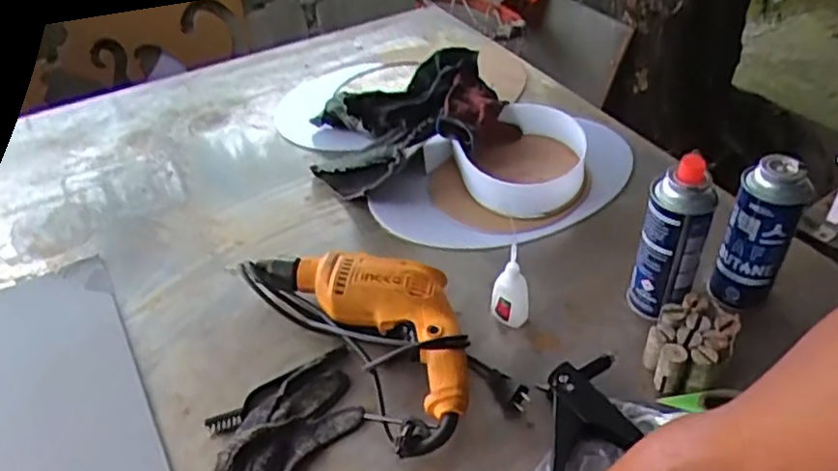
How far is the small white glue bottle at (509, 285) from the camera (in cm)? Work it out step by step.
Edge pixels: (514, 242), (514, 328)
Physical size ≈ 9.7 cm
Size in the image = 328 - 242 = 86 px
Focal length ≈ 690 px
Depth = focal length * physical size / size in the image = 690 * 9.7 / 86 = 77.8 cm
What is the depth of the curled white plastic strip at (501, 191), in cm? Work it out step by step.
Edge pixels: (451, 148), (587, 148)
Physical size ≈ 19.6 cm
Size in the image = 587 - 451 = 136 px
Depth = focal length * physical size / size in the image = 690 * 19.6 / 136 = 99.4 cm
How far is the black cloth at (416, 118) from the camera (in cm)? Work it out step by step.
Edge pixels: (310, 167), (523, 87)
Physical size ≈ 34.6 cm
Size in the image = sqrt((523 - 310)^2 + (167 - 87)^2) = 228 px
Depth = focal length * physical size / size in the image = 690 * 34.6 / 228 = 104.7 cm
